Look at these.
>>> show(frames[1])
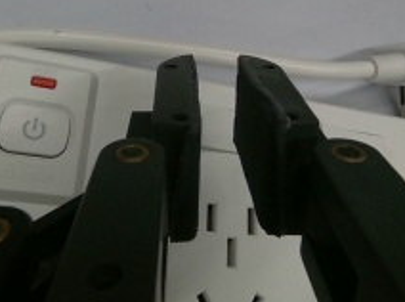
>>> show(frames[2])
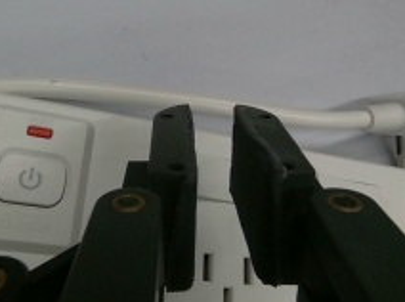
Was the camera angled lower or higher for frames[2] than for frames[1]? Higher.
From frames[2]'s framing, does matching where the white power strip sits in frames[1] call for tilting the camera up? No.
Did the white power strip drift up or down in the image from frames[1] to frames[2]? Down.
